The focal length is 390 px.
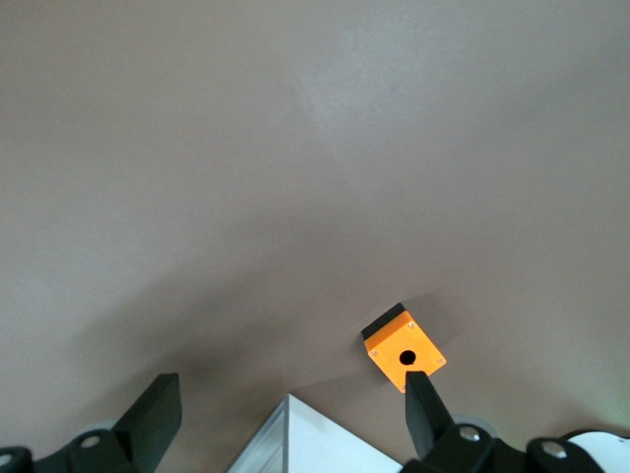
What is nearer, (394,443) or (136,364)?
(136,364)

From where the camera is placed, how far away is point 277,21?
18.02 inches

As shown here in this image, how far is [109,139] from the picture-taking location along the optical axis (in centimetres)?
48.3

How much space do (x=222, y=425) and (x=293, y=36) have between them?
54.8cm

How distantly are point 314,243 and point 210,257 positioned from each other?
0.140 meters

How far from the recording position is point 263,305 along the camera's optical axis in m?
0.533

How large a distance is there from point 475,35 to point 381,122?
0.503ft

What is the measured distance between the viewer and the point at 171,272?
52.0 cm

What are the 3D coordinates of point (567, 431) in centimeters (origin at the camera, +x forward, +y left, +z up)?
(58.8, -39.3, -30.5)

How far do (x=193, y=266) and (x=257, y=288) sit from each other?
90mm

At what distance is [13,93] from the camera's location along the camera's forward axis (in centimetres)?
46.9

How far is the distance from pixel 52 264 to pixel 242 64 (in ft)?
1.198

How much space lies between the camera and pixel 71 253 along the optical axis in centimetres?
51.1

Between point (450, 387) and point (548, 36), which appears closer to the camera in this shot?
point (548, 36)

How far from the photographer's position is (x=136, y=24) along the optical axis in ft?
1.495

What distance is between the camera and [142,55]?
46.3 cm

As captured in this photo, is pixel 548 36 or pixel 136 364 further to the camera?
pixel 136 364

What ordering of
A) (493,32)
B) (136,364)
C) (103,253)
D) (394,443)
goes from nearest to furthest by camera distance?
1. (493,32)
2. (103,253)
3. (136,364)
4. (394,443)

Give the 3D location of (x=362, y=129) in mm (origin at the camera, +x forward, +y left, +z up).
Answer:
(486, -60, 136)

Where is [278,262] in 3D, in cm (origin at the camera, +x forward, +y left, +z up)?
(52.1, 5.0, -3.5)

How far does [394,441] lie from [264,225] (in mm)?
387

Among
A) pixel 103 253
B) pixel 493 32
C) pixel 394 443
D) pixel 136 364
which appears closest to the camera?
pixel 493 32

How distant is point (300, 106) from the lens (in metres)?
0.479
